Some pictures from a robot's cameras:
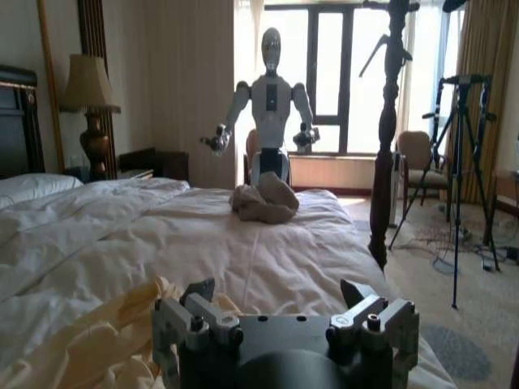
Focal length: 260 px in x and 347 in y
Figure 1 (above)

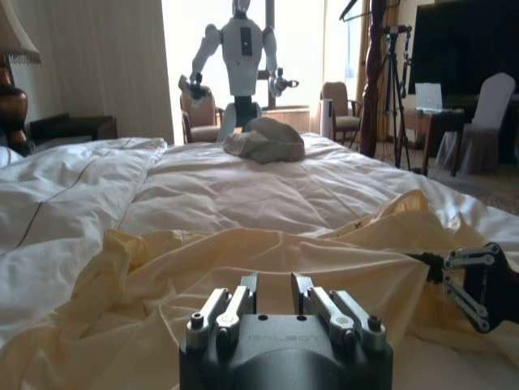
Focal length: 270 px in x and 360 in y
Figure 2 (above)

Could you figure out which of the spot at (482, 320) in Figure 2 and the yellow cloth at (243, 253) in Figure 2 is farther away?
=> the yellow cloth at (243, 253) in Figure 2
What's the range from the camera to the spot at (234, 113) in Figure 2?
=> approx. 1.89 metres
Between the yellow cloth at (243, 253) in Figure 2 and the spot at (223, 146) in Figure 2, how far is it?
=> approx. 1.07 metres
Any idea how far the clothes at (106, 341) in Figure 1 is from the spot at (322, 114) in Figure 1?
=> approx. 4.57 metres
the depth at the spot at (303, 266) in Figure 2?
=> approx. 0.51 metres
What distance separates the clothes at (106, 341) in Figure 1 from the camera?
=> approx. 0.50 metres
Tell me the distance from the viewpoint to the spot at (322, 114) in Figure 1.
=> approx. 4.65 metres
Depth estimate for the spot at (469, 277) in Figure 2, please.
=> approx. 0.37 metres
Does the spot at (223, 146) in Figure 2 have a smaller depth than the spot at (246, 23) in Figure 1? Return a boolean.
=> true
